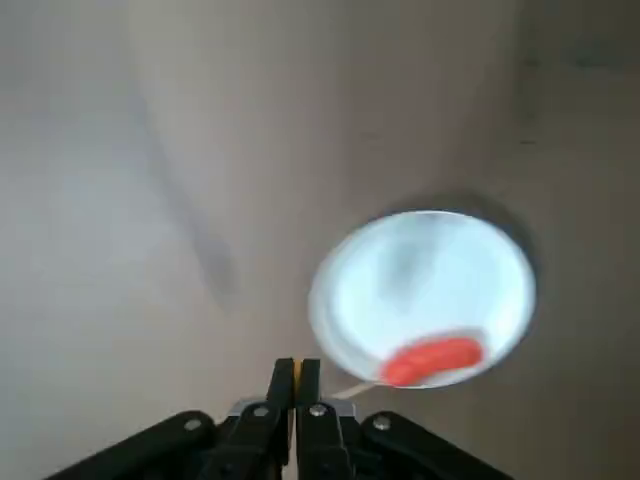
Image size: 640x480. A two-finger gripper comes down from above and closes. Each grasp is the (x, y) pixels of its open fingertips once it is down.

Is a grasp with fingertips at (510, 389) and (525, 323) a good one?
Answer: No

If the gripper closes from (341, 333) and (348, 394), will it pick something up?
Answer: No

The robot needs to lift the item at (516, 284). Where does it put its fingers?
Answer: [[420, 393], [429, 323]]

